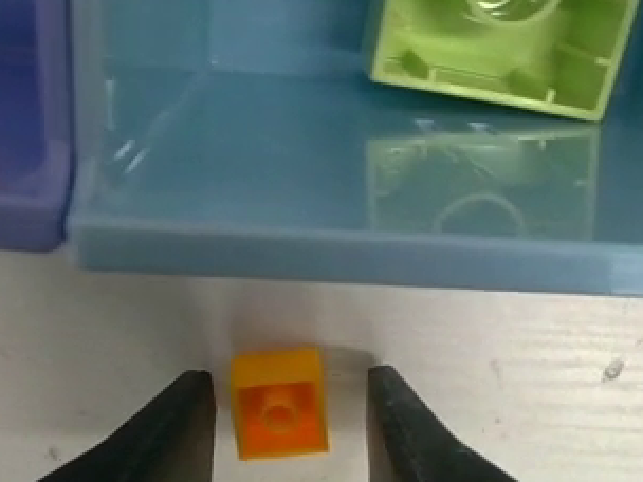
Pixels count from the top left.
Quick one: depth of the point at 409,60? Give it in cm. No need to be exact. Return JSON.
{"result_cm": 11}
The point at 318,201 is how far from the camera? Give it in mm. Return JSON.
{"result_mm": 71}
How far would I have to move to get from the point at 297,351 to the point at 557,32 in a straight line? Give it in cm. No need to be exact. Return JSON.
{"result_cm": 7}
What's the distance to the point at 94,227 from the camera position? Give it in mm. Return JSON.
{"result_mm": 63}
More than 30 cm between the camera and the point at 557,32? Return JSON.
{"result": false}
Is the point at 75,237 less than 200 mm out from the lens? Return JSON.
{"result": true}
